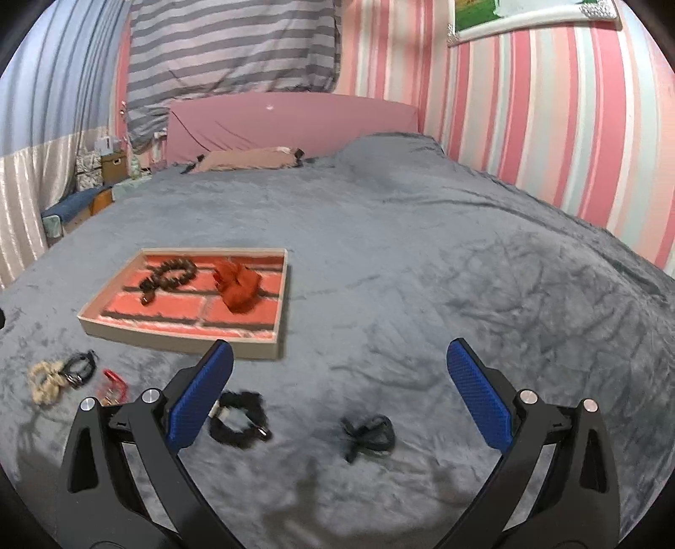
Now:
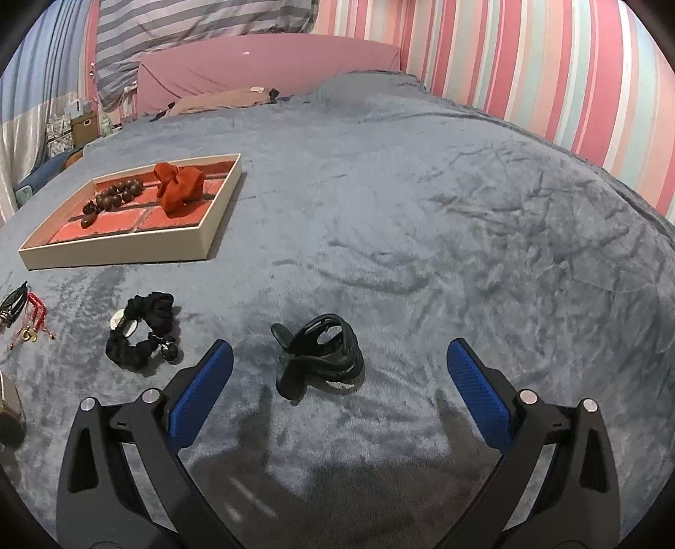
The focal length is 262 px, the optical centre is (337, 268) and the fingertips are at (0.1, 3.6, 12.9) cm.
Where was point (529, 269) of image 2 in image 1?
[519, 362]
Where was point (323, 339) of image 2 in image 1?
[371, 426]
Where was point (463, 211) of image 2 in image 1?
[472, 314]
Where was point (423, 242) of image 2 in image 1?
[439, 346]
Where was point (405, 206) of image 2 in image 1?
[427, 311]
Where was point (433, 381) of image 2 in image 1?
[439, 448]
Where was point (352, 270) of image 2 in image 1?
[388, 373]
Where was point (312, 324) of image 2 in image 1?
[369, 422]
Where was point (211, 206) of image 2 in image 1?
[276, 315]
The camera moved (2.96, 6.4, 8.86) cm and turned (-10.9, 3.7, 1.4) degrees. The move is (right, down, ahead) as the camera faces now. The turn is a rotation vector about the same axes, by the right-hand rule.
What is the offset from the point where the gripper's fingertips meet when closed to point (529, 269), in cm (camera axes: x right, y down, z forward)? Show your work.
Same point in image 1: (519, 362)
Lens distortion: too large to triangulate
Depth by eye: about 21.8 cm
Right of the camera: about 19.9 cm
Down from the camera: about 0.1 cm
From the fingertips = (right, down, depth) - fingertips = (19.9, 0.1, 21.8) - (0.1, 3.6, 12.9) = (19.8, -3.5, 8.9) cm
Between the fingers? no
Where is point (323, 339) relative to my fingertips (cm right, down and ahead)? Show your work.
Same point in image 1: (371, 426)
Lens distortion: too large to triangulate
Depth by eye: about 17.1 cm
Right of the camera: about -1.0 cm
Down from the camera: about 4.8 cm
From the fingertips = (right, down, depth) - fingertips = (-1.0, 4.8, 17.1) - (0.1, 3.6, 12.9) = (-1.1, 1.2, 4.2) cm
Between the fingers? no
